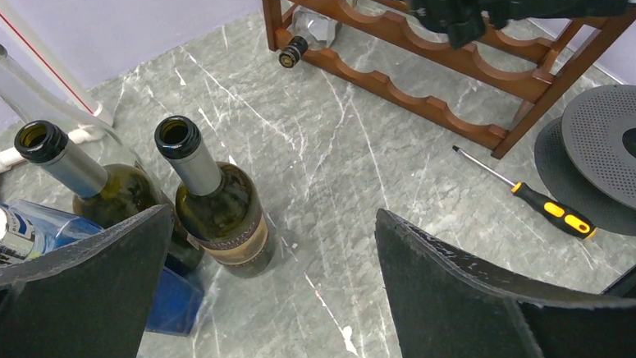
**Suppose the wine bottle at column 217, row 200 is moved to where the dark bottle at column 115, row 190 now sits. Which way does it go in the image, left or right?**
left

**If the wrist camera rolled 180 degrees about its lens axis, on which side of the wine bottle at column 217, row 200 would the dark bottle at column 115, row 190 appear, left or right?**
right

